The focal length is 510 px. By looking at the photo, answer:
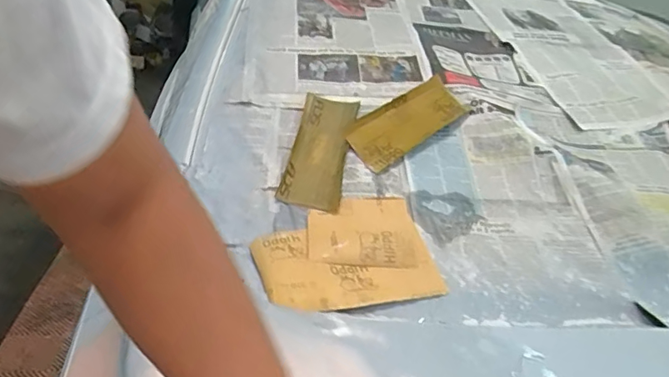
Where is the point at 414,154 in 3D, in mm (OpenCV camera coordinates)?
(124, -53, 795)

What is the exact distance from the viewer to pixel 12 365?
66.69 inches

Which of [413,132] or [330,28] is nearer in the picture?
[413,132]

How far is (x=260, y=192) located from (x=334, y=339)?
0.880 feet

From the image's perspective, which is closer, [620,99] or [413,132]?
[413,132]

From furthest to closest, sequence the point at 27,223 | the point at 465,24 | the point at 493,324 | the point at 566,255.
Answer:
the point at 27,223, the point at 465,24, the point at 566,255, the point at 493,324

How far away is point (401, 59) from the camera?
0.945 metres

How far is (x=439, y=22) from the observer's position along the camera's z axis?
109.4 cm

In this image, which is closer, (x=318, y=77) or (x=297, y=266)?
(x=297, y=266)

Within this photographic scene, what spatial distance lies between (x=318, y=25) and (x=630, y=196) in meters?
0.617

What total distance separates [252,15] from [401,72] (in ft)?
1.132

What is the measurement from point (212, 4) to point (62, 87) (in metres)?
1.125

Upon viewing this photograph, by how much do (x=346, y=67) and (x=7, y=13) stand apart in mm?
731

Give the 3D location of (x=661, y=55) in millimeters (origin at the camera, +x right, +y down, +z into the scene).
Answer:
(776, -316, 1229)

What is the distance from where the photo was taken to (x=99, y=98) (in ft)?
0.897

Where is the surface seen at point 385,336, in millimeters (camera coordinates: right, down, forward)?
(54, 156, 538)

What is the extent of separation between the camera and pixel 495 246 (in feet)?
2.322

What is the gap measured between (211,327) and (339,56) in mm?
700

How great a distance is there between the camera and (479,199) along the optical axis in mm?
756

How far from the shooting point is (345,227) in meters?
0.691

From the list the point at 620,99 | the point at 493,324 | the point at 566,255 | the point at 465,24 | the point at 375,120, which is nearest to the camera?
the point at 493,324

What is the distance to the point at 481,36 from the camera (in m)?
1.081

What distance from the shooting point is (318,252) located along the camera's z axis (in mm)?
658
